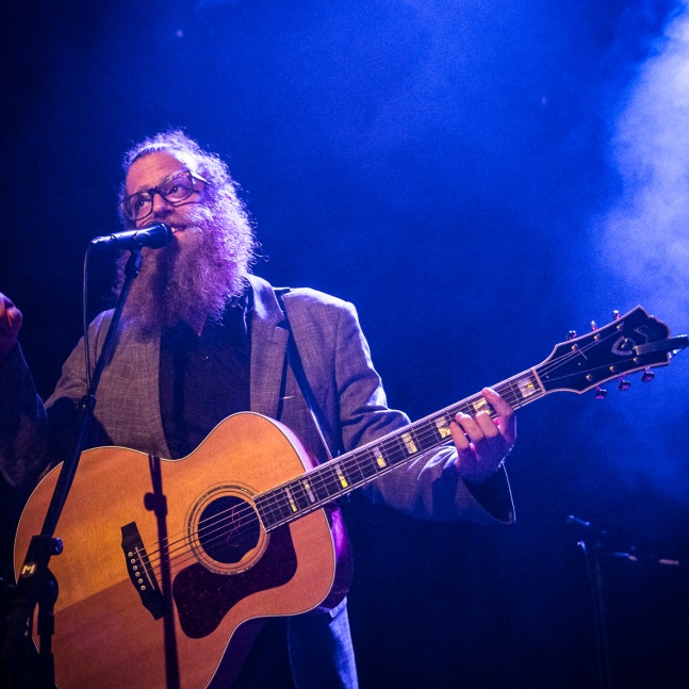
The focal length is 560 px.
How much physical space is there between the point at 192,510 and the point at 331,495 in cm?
56

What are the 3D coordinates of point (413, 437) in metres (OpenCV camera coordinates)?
(0.28, 0.37, 2.29)

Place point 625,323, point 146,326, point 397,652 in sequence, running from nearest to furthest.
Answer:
point 625,323, point 146,326, point 397,652

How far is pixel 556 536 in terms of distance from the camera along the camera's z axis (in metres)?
4.11

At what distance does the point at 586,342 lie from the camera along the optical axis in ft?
7.49

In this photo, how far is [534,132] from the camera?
4251 millimetres

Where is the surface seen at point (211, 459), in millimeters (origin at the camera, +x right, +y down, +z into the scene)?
(-538, 463, 2265)

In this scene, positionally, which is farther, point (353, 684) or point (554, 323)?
point (554, 323)

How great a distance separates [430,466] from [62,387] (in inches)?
76.1

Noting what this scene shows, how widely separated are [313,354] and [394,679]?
2.45m

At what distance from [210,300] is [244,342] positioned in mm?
302

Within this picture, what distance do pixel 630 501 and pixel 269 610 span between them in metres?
3.19

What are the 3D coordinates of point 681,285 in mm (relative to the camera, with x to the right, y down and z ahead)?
(2361, -414, 4038)

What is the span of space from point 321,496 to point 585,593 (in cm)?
288

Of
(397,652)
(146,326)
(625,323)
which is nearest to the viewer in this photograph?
(625,323)

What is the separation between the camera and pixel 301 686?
2.26m

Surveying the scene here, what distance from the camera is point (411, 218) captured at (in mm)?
4258

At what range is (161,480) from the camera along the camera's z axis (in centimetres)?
227

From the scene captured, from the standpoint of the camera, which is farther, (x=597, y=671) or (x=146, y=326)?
(x=597, y=671)

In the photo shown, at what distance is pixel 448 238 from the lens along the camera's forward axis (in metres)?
4.22

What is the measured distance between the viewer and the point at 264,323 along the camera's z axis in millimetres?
2743

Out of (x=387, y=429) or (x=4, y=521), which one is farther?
(x=4, y=521)

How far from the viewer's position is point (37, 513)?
229cm
